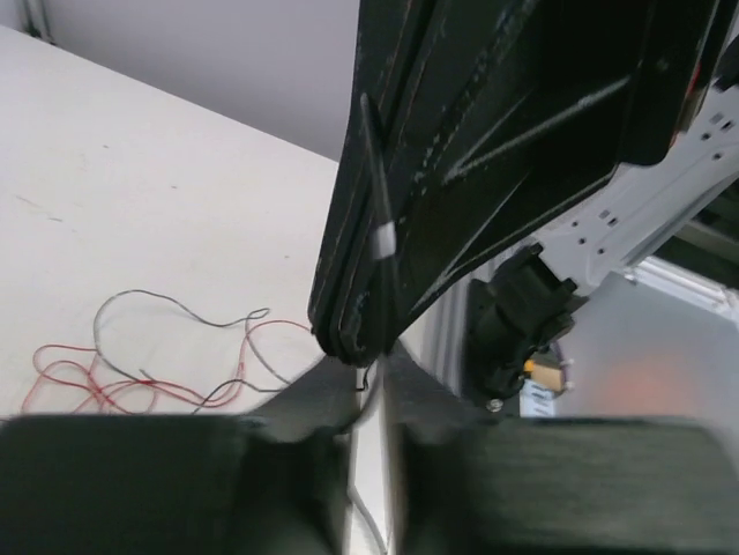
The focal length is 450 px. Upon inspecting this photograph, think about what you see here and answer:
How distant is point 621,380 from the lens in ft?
1.861

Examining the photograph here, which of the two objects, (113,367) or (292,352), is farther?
(292,352)

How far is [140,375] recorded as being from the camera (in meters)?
0.401

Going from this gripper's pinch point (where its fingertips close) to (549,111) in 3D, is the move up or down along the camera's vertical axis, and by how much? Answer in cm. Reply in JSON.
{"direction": "up", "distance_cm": 5.3}

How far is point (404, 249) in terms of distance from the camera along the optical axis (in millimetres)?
87

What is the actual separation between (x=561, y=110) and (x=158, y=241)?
0.484 meters

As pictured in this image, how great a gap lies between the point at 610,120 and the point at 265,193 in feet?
1.762

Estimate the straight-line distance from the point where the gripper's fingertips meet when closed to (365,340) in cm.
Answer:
5.0

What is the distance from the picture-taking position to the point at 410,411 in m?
0.080

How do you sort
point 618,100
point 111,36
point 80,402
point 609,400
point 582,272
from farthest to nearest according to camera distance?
point 111,36, point 609,400, point 582,272, point 80,402, point 618,100

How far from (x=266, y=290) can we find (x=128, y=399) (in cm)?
17.1

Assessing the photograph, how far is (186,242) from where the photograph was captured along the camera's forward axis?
1.673 ft

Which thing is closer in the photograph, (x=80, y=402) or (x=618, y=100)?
(x=618, y=100)

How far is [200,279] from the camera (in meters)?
0.483

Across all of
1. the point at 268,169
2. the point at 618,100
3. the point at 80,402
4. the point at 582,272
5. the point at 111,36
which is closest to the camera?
the point at 618,100

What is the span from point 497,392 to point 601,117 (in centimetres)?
42.7

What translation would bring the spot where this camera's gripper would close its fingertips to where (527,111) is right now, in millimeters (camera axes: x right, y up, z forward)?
(37, 52, -58)

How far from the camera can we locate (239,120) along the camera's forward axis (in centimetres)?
76.5

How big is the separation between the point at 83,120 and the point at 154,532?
69.7 cm

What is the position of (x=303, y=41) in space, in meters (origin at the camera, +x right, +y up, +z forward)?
(-0.076, 0.350, 0.652)

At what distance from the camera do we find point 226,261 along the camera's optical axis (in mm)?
508

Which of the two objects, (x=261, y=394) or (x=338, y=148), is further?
(x=338, y=148)

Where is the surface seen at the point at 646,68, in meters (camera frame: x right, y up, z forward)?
(0.059, 0.044, 0.090)

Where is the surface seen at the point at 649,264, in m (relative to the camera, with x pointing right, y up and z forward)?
(0.479, 0.032, 0.721)

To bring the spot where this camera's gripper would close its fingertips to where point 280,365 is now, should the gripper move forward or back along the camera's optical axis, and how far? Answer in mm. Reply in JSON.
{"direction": "forward", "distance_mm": 293}

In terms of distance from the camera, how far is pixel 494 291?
469 mm

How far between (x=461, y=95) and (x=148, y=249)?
47.7cm
